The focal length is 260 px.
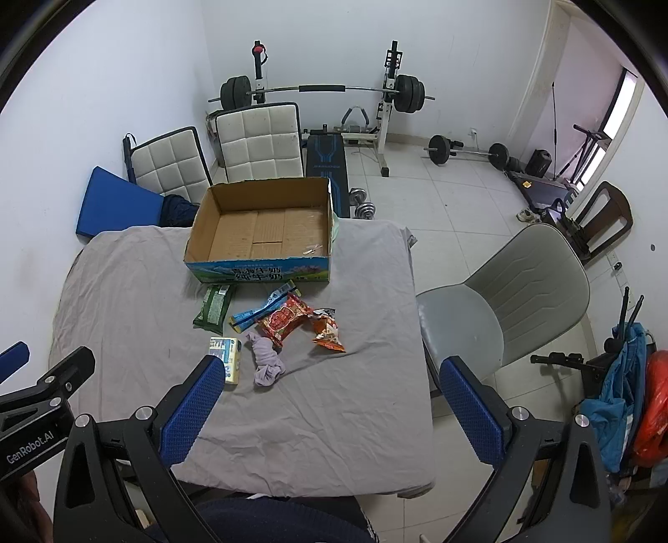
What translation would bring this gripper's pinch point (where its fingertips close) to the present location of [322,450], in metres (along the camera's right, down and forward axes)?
(-0.017, 0.283, 0.294)

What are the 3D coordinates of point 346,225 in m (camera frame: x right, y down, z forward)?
(0.044, -0.161, 0.690)

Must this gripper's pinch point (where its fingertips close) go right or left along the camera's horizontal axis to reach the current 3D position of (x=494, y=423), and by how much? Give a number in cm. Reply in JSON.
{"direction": "right", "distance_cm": 5.9}

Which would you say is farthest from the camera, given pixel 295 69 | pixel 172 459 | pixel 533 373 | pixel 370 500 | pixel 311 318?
pixel 295 69

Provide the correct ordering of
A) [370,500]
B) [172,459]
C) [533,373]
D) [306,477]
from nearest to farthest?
1. [172,459]
2. [306,477]
3. [370,500]
4. [533,373]

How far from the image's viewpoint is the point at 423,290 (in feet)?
4.54

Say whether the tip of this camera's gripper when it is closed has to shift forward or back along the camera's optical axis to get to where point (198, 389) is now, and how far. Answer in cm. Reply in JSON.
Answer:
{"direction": "back", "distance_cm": 3.4}

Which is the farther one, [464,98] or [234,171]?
[464,98]

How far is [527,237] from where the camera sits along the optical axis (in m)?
0.68

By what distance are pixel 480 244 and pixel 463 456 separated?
4.503ft

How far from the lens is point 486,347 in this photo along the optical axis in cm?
81.6

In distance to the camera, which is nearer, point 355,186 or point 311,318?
point 311,318

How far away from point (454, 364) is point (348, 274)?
509 millimetres

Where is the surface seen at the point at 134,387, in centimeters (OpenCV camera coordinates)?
(-46.3, 24.4, 43.9)

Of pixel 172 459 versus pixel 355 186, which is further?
pixel 355 186

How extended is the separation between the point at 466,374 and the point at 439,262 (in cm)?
152.9

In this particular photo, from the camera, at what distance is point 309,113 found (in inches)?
72.98

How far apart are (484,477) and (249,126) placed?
2064mm

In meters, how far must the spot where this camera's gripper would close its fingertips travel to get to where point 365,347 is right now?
0.42

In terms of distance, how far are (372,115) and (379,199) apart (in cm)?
87.4

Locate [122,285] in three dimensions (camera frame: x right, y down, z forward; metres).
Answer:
(-0.606, 0.004, 0.570)

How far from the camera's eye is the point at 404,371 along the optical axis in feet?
1.66

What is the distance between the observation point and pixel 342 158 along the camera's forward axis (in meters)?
1.70

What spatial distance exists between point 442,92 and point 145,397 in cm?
269.4

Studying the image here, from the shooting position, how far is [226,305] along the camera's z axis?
558mm

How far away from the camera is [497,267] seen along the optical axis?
0.81 metres

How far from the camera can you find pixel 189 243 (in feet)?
1.71
